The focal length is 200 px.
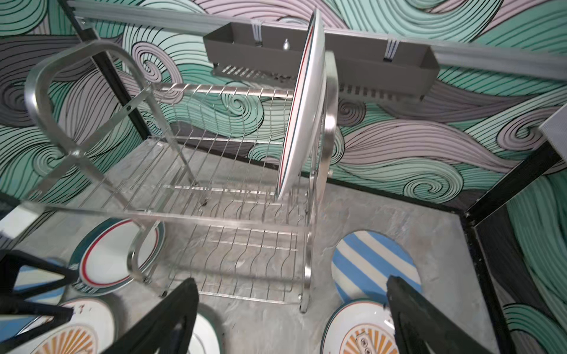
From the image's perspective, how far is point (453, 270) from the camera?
18.94 inches

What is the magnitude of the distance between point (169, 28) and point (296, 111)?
22.39 inches

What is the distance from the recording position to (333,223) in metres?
0.557

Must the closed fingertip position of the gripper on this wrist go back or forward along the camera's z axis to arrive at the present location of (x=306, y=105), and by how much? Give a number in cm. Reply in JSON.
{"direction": "forward", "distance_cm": 5.9}

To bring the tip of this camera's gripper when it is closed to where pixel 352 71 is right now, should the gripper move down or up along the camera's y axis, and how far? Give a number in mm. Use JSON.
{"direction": "up", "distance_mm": 202}

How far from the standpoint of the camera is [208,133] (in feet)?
2.424

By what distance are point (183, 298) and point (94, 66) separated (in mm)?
860

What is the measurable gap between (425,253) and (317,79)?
0.540 metres

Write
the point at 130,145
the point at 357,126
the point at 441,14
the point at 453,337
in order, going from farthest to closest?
the point at 130,145
the point at 357,126
the point at 441,14
the point at 453,337

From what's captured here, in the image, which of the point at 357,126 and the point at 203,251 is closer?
the point at 203,251

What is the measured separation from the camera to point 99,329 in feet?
1.297

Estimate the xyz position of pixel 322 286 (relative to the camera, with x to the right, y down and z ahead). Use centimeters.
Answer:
(6.9, 23.9, 45.4)

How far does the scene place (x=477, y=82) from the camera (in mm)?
402

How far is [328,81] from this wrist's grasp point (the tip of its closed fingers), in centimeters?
17.0

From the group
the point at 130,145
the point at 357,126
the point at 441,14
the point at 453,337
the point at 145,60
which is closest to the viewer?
the point at 453,337

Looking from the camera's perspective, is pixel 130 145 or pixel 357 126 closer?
pixel 357 126

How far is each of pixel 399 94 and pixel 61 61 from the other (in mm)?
447

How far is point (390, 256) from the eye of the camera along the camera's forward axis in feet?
1.627

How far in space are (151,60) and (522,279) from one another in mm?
1096

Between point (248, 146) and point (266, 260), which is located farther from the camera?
point (248, 146)

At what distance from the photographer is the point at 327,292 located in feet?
1.462

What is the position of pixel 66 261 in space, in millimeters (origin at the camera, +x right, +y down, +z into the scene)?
(-540, 196, 477)

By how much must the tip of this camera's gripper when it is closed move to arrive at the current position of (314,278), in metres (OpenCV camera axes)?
(0.053, 0.176, 0.370)

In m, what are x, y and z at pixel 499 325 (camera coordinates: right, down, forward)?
(0.454, 0.311, 0.435)

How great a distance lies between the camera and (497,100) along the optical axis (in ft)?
1.351

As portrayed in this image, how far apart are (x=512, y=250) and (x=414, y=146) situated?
12.72 inches

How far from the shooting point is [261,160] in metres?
0.736
